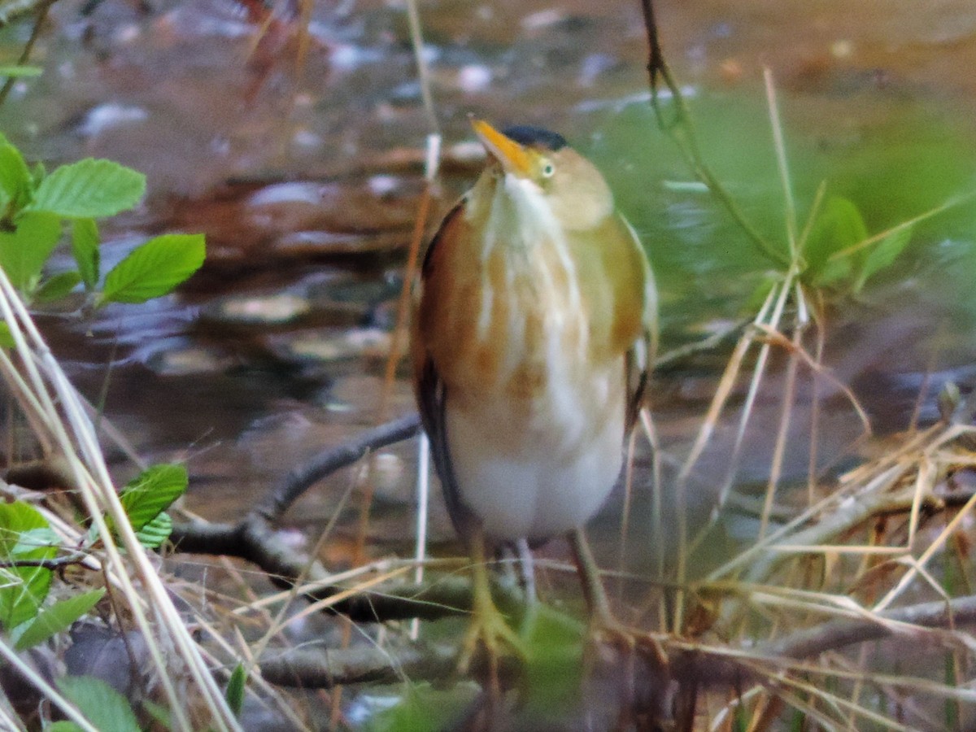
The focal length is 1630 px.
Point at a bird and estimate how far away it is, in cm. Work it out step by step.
Location: (531, 356)
Opposite edges: (496, 673), (542, 130)
Apparent size = √((542 − 496)² + (673 − 130)²) = 545 px
Real size ≈ 19.4 cm
Distance = focal length × real size / apparent size = 1630 × 19.4 / 545 = 58.0 cm
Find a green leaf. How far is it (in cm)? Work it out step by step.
Location: (89, 189)
Opposite edges: (34, 195), (145, 184)
Apparent size = √((145 − 34)² + (195 − 184)²) = 112 px
Real size ≈ 3.3 cm
Distance = focal length × real size / apparent size = 1630 × 3.3 / 112 = 48.0 cm
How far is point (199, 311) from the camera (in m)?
0.778
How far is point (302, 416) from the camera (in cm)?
72.4
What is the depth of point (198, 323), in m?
0.768
